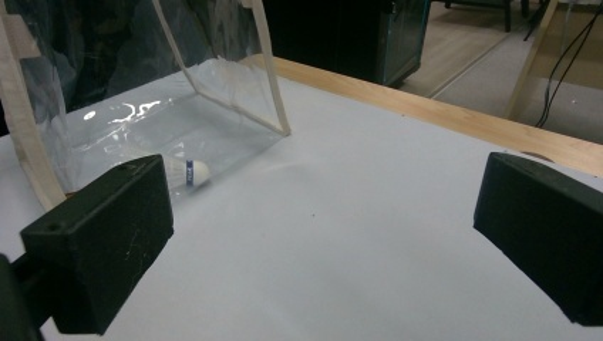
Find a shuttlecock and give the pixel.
x=187, y=172

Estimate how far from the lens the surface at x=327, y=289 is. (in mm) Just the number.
227

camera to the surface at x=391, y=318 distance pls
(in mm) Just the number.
207

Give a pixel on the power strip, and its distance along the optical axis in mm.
Not visible.

